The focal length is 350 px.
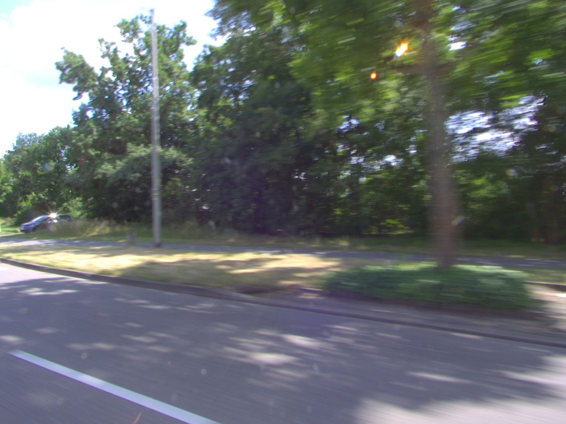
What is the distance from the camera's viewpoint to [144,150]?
24496mm

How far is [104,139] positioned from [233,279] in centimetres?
2276

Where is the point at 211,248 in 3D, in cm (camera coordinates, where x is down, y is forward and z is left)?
(147, 1470, 302)

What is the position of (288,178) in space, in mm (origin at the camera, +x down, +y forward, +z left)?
(-1586, 17483, -240)

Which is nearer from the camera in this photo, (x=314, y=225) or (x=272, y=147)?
(x=272, y=147)

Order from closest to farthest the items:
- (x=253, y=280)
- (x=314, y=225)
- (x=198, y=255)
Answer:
(x=253, y=280), (x=198, y=255), (x=314, y=225)

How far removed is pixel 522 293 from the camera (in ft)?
17.8

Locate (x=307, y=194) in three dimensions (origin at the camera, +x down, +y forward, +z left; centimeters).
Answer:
(-88, 1862, -127)

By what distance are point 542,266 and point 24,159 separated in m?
63.5

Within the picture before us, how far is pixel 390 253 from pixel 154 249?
8953 millimetres

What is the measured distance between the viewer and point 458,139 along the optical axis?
1461cm

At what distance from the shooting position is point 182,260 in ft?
35.2

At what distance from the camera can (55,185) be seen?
48.8m

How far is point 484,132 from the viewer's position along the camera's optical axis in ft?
39.0

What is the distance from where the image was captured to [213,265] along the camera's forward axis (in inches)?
374

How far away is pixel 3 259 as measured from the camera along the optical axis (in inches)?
507

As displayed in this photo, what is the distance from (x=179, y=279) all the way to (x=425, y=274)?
5.16 meters

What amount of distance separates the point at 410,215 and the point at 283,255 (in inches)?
288

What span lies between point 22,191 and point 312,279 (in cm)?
7660

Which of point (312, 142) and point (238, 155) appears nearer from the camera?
point (312, 142)

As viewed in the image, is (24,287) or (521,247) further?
(521,247)

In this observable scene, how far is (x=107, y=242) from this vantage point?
60.5 ft

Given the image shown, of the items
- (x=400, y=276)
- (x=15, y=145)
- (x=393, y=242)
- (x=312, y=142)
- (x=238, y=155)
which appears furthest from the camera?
(x=15, y=145)
